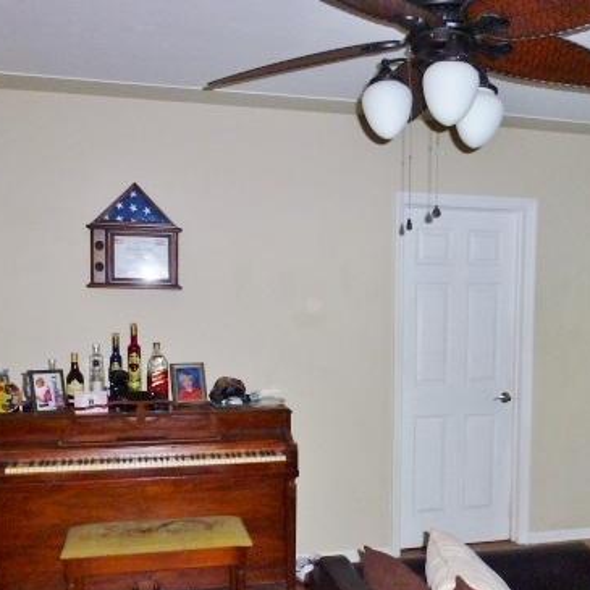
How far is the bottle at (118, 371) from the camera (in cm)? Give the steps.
Opposite edges: (116, 332), (119, 401)
Actual size ≈ 33.8 cm
Size in pixels = √((119 - 116)² + (401 - 332)²) = 69 px
Focal length ≈ 750 px
Depth = focal length · actual size / size in pixels = 750 · 33.8 / 69 = 367.4 cm
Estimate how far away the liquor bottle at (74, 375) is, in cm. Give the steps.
Opposite edges: (73, 352), (73, 405)
Actual size ≈ 25.9 cm
Size in pixels = 405 - 352 = 53 px
Depth = focal length · actual size / size in pixels = 750 · 25.9 / 53 = 366.5 cm
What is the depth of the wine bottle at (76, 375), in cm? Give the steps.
Opposite edges: (73, 352), (73, 405)
Actual size ≈ 25.9 cm
Size in pixels = 405 - 352 = 53 px
Depth = focal length · actual size / size in pixels = 750 · 25.9 / 53 = 366.5 cm
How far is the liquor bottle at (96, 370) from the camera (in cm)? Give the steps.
Opposite edges: (95, 343), (97, 391)
Actual size ≈ 23.8 cm
Size in pixels = √((97 - 95)² + (391 - 343)²) = 48 px
Depth = focal length · actual size / size in pixels = 750 · 23.8 / 48 = 371.9 cm
